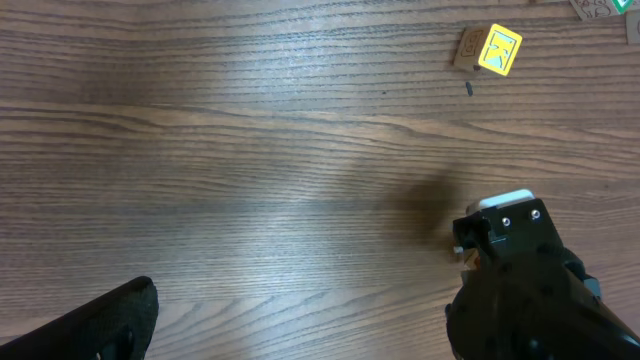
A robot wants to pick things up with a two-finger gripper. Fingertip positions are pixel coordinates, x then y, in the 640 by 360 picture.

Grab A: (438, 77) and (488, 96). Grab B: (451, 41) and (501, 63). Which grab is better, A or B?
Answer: B

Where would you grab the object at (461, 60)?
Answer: [[444, 76], [510, 26]]

